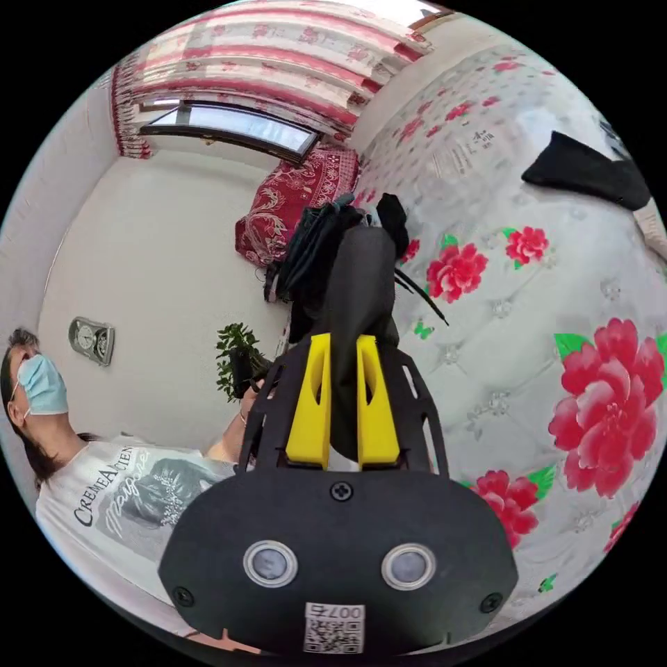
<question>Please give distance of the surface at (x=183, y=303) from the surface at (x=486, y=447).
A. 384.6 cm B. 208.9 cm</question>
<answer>B.</answer>
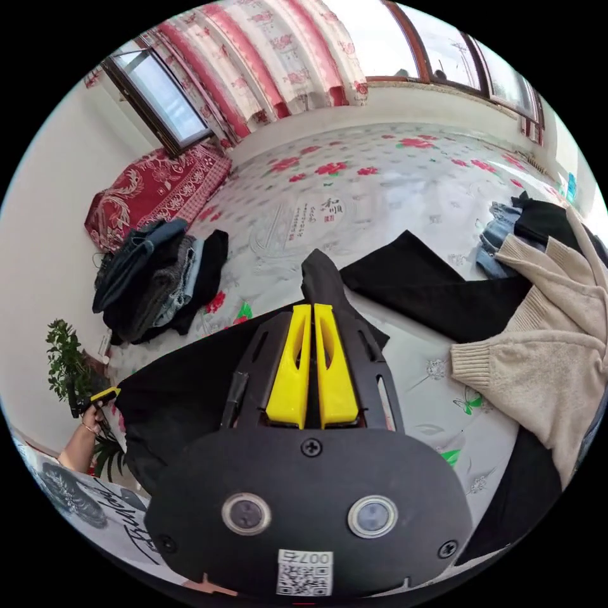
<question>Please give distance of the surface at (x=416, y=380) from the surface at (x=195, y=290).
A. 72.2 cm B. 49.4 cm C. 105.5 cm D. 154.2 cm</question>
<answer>A.</answer>
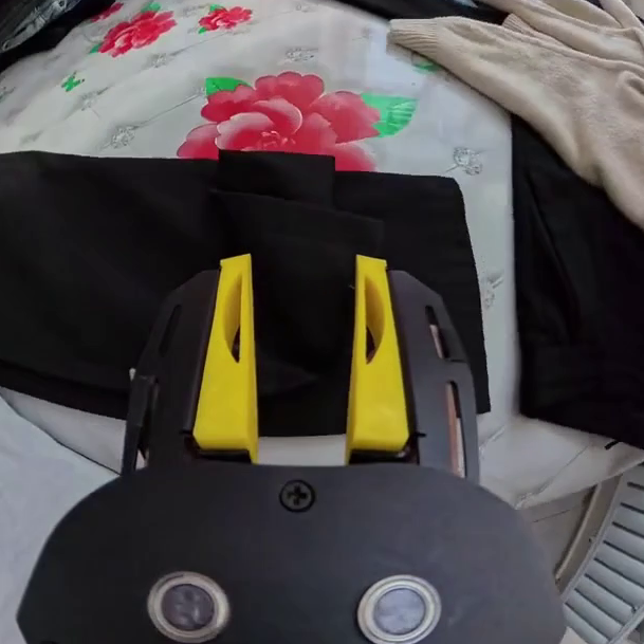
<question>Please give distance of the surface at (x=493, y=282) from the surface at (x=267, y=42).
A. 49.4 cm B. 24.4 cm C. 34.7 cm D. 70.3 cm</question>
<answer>A.</answer>
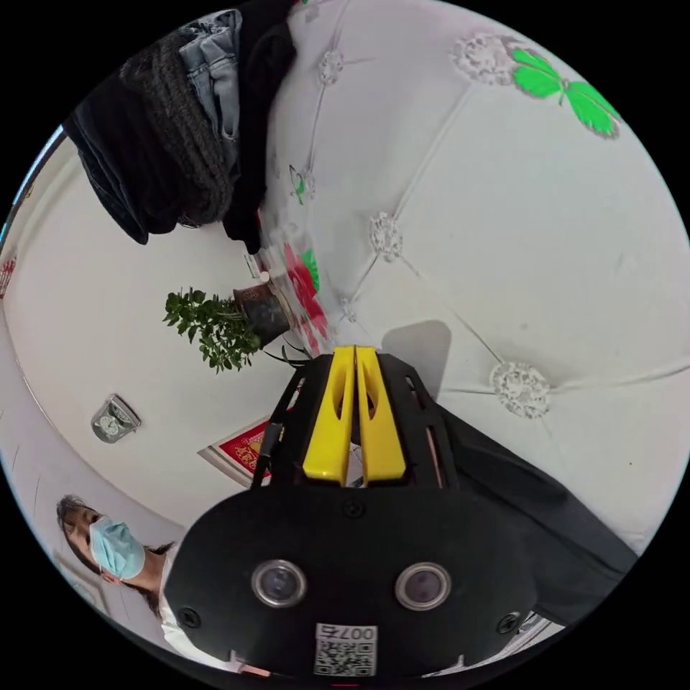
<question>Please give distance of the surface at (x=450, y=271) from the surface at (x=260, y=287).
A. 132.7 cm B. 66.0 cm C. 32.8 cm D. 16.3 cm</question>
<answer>A.</answer>
